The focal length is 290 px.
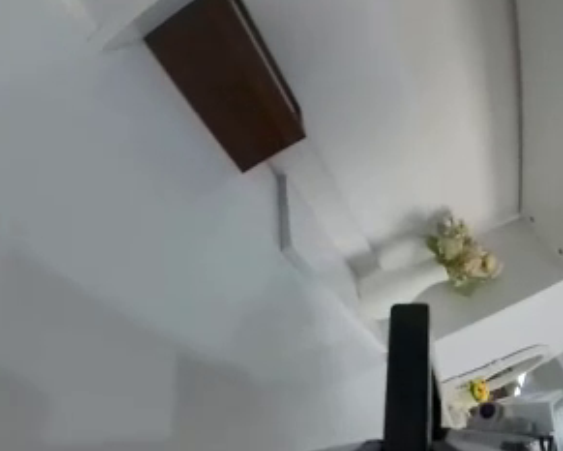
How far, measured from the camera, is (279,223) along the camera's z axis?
45.9 centimetres

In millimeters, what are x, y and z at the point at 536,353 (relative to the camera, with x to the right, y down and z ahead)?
(1539, 765, 1204)

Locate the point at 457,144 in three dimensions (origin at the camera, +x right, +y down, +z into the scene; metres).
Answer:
(0.340, -0.185, 0.528)

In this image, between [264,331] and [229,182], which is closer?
[264,331]

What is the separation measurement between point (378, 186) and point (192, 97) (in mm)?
387

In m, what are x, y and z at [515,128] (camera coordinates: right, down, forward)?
(0.468, -0.242, 0.492)

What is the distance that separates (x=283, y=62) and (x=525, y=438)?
0.575 m

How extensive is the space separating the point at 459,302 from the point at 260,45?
63.9cm

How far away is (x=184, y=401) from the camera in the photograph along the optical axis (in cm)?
16.0

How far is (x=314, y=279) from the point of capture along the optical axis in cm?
44.9

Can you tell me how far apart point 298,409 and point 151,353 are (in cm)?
14.9

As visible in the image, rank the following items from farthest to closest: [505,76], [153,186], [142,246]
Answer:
1. [505,76]
2. [153,186]
3. [142,246]

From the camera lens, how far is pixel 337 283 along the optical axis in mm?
521

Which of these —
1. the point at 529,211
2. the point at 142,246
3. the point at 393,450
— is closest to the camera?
the point at 393,450

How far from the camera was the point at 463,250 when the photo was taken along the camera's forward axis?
1.713 ft

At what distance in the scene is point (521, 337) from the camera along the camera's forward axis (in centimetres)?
107.9

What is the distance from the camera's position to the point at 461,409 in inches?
48.77

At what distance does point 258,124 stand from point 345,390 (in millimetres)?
355

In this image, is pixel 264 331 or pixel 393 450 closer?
pixel 393 450

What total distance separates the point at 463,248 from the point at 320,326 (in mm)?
362

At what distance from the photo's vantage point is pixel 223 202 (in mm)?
340

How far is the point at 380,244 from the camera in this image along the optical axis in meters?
0.693

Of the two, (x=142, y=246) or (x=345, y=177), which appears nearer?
(x=142, y=246)
